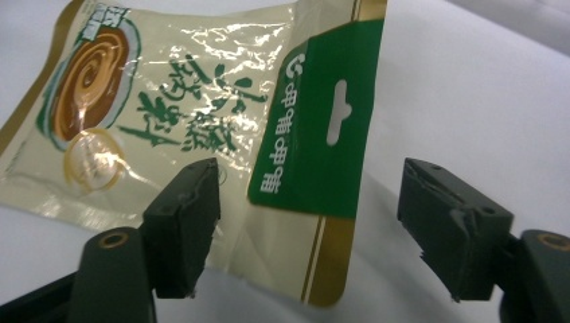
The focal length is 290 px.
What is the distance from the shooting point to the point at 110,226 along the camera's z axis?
4.91 inches

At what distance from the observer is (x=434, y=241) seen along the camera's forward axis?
76mm

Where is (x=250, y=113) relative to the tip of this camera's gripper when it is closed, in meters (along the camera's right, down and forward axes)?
(-0.024, -0.028, 0.019)

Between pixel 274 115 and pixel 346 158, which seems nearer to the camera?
pixel 346 158

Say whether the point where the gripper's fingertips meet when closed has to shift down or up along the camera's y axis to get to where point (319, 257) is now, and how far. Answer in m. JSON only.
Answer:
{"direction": "down", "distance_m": 0.023}

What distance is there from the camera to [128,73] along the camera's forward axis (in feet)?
0.442

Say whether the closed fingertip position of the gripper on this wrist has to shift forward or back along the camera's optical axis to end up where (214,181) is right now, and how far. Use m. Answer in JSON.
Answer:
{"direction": "back", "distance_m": 0.019}

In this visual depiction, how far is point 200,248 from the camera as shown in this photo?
79 millimetres

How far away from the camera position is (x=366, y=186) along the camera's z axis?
0.394 feet

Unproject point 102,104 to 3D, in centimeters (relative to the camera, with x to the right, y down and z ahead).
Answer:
(-8.2, -2.6, 13.2)

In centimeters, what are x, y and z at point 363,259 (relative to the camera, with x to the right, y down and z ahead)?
(3.0, 3.7, 11.1)

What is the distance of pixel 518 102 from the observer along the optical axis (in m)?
0.125

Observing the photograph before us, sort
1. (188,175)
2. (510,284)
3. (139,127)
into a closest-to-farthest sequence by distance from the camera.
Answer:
(510,284), (188,175), (139,127)

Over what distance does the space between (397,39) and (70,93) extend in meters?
0.159

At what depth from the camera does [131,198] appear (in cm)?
12.5

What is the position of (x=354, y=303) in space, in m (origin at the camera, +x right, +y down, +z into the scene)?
(0.025, 0.052, 0.106)

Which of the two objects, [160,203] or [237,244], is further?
[237,244]

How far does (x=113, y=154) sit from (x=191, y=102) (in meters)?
0.041

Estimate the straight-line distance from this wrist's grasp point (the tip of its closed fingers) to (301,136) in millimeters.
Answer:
16

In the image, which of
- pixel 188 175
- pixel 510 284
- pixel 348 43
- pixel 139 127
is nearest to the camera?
pixel 510 284

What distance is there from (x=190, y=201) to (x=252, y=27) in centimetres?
11.4

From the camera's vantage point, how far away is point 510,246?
0.064 m

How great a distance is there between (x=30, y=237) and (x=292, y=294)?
123mm

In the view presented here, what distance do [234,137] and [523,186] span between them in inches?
4.63

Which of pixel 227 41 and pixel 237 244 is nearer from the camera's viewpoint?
pixel 237 244

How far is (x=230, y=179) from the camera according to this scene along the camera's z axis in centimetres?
12.4

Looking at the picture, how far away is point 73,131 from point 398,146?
0.476 feet
